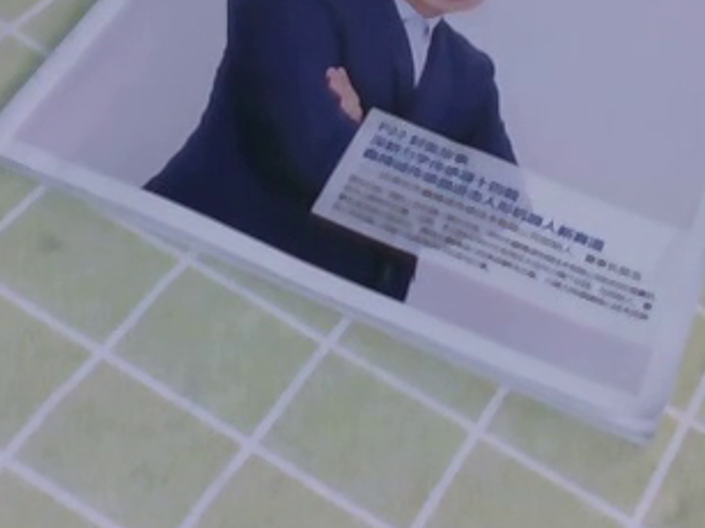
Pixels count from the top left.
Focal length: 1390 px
which of the spot at pixel <168, 359> and the book @ <421, 60> does the camera see from farther away
1) the spot at pixel <168, 359>
2) the book @ <421, 60>
2
which of the spot at pixel <370, 19> and the spot at pixel <533, 460> does the camera see from farther away
1) the spot at pixel <533, 460>
2) the spot at pixel <370, 19>
2
which of the spot at pixel <239, 152> and the spot at pixel <159, 455> does the camera see from farther away
1) the spot at pixel <239, 152>
2) the spot at pixel <159, 455>
1
How far away from the viewer does the spot at pixel <338, 386> sit?
1) 38.7 centimeters
2) 146.5 centimeters
3) 60.3 centimeters
4) 94.0 centimeters
1
How far off is the spot at pixel <632, 393> from whoever took this picture?
1) 83.4 centimeters
2) 40.0 centimeters
2
Tell me the distance between the spot at pixel <159, 455> and the book @ <421, 60>.
1) 33.9 centimeters
2) 17.1 centimeters
2
